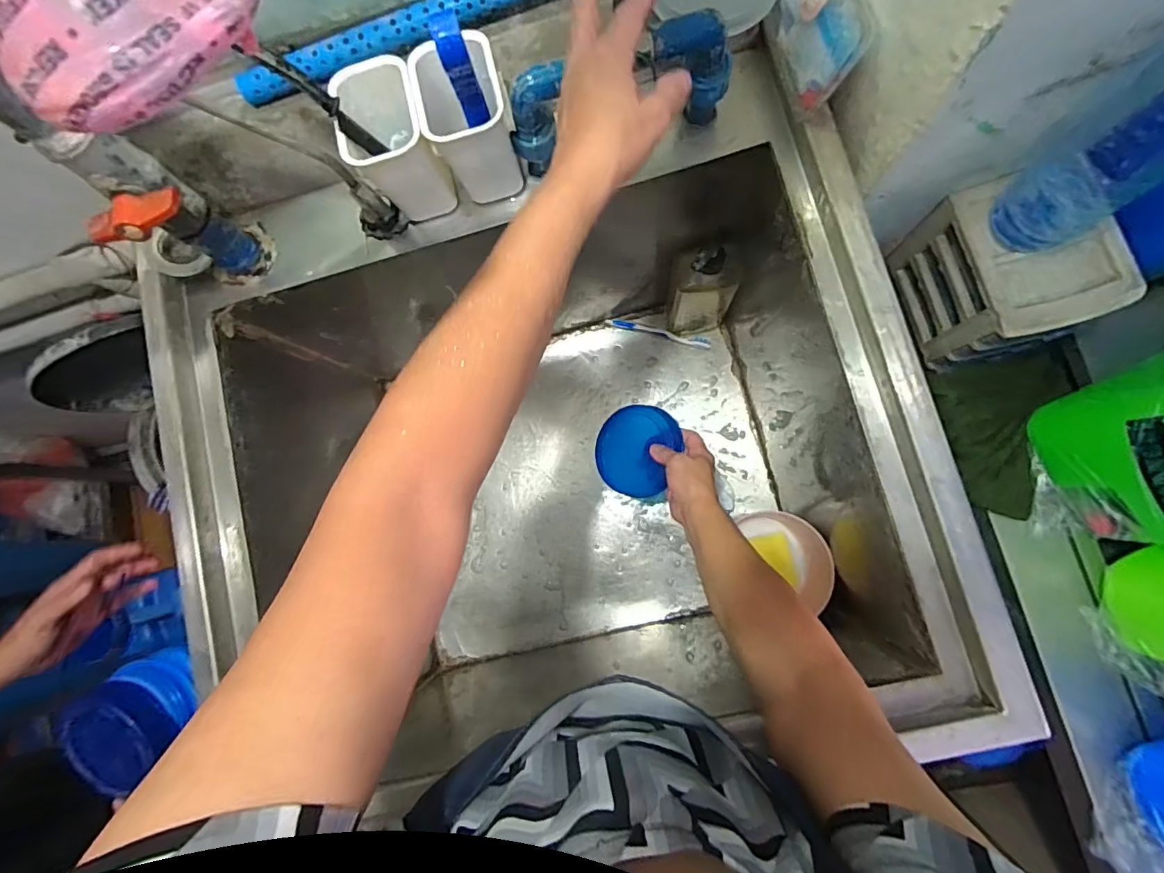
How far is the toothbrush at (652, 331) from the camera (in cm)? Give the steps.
Edges: (606, 320), (711, 345)
Actual size across the view ≈ 18.3 cm
Apparent size = sqrt((711 - 606)^2 + (345 - 320)^2) = 108 px
Focal length ≈ 520 px
Distance from the camera = focal length * actual size / apparent size = 520 * 18.3 / 108 = 88.1 cm
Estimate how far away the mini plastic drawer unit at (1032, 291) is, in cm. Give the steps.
Edges: (898, 298), (1120, 227)
Actual size across the view ≈ 26.7 cm
Apparent size = sqrt((1120 - 898)^2 + (298 - 227)^2) = 233 px
Distance from the camera = focal length * actual size / apparent size = 520 * 26.7 / 233 = 59.6 cm
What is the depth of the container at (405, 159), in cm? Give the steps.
Edges: (352, 64), (420, 221)
Actual size across the view ≈ 16.0 cm
Apparent size = sqrt((420 - 352)^2 + (221 - 64)^2) = 171 px
Distance from the camera = focal length * actual size / apparent size = 520 * 16.0 / 171 = 48.7 cm
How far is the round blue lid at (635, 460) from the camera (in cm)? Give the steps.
Edges: (639, 404), (639, 500)
Actual size across the view ≈ 12.8 cm
Apparent size = 500 - 404 = 96 px
Distance from the camera = focal length * actual size / apparent size = 520 * 12.8 / 96 = 69.3 cm
